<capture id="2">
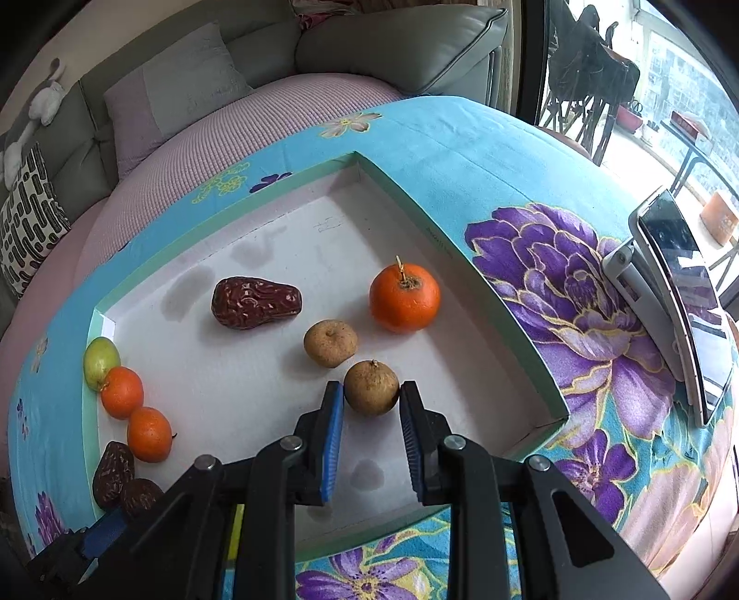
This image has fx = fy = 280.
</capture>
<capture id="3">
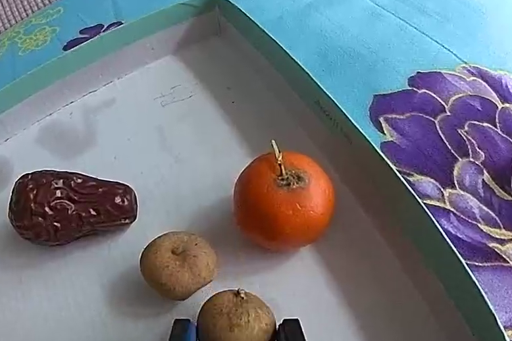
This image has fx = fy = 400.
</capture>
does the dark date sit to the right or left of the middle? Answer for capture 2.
left
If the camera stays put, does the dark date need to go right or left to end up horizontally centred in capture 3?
right
